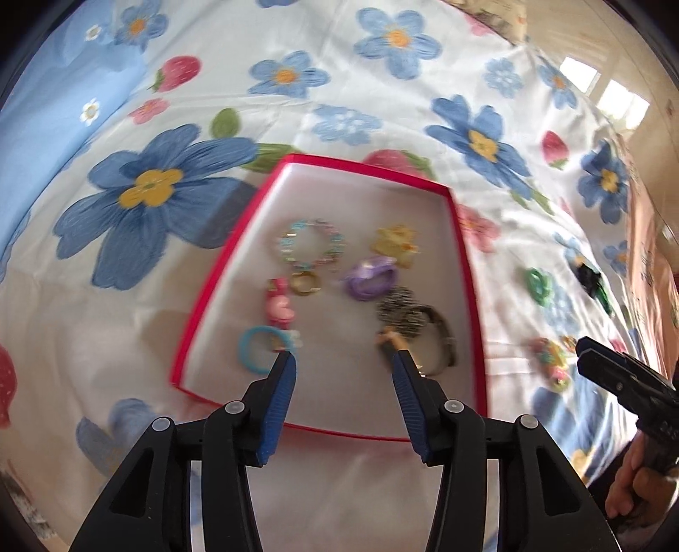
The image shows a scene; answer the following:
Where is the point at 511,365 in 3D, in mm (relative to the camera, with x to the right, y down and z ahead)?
(156, 70, 200)

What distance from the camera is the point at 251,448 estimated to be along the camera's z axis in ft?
0.203

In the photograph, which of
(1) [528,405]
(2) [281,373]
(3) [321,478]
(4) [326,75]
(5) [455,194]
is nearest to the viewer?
(2) [281,373]

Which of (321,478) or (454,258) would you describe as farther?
(454,258)

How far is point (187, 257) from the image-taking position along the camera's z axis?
20.0cm

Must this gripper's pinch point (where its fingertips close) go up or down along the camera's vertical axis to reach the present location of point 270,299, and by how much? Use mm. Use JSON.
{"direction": "up", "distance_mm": 28}

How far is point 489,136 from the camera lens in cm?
45.2

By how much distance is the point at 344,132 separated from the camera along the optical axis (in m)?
0.365

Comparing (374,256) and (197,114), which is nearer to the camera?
(374,256)

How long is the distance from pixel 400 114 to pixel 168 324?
1.645 ft

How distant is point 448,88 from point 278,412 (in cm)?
61.1

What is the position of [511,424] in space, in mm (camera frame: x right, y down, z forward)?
(57, 45, 67)

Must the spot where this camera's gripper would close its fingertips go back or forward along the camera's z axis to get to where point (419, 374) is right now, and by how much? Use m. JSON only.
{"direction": "back", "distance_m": 0.038}

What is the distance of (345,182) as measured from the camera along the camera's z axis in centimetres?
30.3

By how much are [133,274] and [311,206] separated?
0.194m

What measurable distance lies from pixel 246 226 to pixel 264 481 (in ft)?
0.665

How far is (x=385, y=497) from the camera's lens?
12.0 centimetres

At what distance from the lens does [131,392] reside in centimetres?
12.6

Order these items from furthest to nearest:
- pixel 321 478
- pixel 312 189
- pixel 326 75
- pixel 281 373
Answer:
pixel 326 75
pixel 312 189
pixel 321 478
pixel 281 373

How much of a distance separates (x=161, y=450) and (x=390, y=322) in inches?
7.10

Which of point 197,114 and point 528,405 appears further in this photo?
point 197,114

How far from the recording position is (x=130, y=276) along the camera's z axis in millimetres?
176

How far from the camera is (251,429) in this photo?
6.8 cm

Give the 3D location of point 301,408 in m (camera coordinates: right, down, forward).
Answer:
(-0.028, 0.078, 0.161)

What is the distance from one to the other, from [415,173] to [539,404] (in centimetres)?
32.7

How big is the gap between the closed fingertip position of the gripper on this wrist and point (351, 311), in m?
0.083

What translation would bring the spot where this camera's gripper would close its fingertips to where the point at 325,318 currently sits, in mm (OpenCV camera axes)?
(-14, -14, 73)
